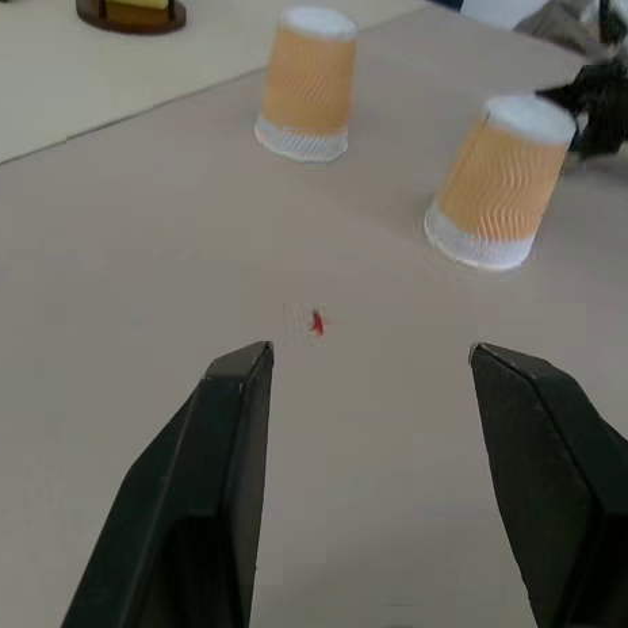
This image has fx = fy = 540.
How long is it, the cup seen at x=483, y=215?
I'd put the cup seen at x=483, y=215 at 0.103 m.
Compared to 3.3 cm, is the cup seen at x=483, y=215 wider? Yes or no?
yes
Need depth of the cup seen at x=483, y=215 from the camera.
The camera is 0.313 m from the cup seen at x=483, y=215.
